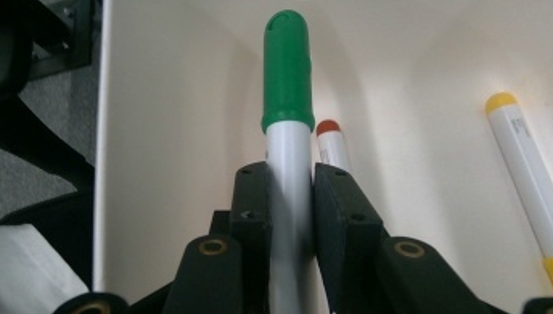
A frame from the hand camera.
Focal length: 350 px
Comparing how far the green-capped marker @ 285,134 and the spot at pixel 425,78 are from the camera, the nearer is the green-capped marker @ 285,134.
Comparing how far the yellow-capped marker @ 534,190 and the spot at pixel 122,227 are from the camera, the nearer is the spot at pixel 122,227.
Comparing how far the spot at pixel 393,176 and the white bin @ 180,70 are from the camera, the nearer is the white bin @ 180,70.
Comparing how far the orange-capped marker @ 333,144 and the spot at pixel 68,44 are from the camera, the nearer is the orange-capped marker @ 333,144.
